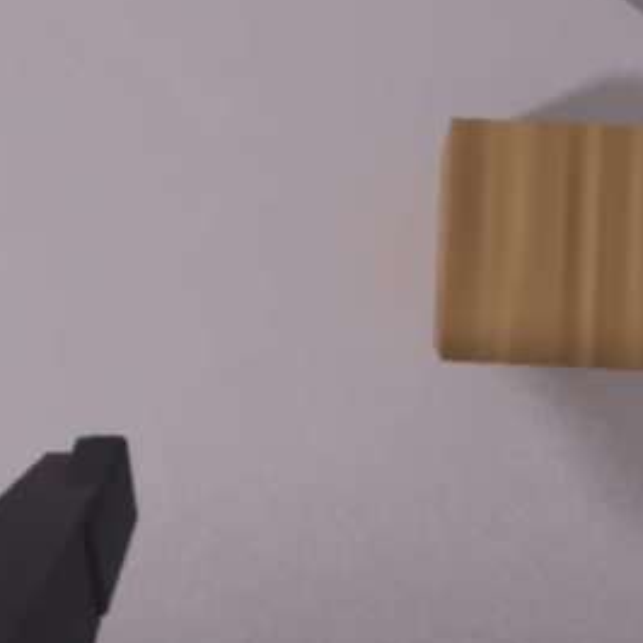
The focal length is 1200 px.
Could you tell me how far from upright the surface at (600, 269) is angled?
90°
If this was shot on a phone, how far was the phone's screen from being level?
4°
